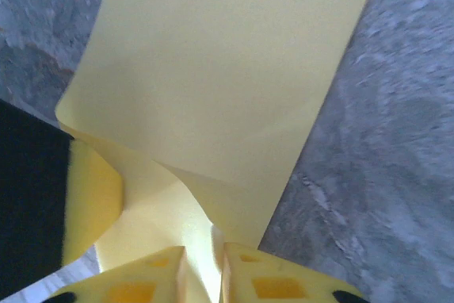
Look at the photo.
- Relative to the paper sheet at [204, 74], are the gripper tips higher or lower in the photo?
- lower
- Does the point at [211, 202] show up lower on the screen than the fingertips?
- no
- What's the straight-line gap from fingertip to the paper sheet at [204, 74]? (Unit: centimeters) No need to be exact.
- 6 cm
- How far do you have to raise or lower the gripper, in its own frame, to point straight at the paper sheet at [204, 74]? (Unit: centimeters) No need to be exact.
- up by 5 cm
